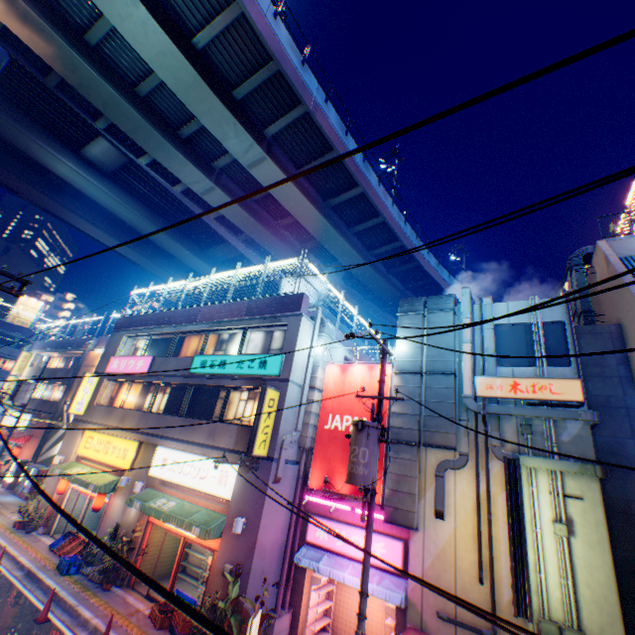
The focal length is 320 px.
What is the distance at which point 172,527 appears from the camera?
1305cm

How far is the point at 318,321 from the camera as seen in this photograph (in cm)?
1497

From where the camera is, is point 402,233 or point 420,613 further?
point 402,233

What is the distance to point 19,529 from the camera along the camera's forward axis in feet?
55.3

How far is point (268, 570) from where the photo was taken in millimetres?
11148

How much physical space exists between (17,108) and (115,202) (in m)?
8.40

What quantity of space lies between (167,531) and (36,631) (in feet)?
14.3

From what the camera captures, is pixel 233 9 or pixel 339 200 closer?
pixel 233 9

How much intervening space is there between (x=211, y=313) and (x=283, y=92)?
13.3m

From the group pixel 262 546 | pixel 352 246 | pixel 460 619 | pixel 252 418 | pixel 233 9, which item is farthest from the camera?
pixel 352 246

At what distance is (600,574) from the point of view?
26.0ft

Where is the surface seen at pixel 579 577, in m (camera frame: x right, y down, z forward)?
(6.66, 6.61, 8.06)

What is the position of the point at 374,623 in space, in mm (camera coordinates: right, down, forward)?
(2104, 11290, 11711)

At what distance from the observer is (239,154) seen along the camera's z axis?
67.8 feet

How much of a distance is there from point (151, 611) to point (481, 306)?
16.4m

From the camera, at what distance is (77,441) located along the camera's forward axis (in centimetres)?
1880

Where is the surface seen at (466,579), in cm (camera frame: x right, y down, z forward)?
(428, 753, 911)

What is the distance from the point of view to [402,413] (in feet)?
37.8

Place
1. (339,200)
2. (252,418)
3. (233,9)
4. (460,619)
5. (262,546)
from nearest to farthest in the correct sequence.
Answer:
(460,619) < (262,546) < (252,418) < (233,9) < (339,200)

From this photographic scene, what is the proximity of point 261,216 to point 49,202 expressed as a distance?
72.3 feet

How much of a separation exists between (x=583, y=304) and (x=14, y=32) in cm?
3088

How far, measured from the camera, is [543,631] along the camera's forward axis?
7.75m

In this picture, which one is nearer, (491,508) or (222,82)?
(491,508)
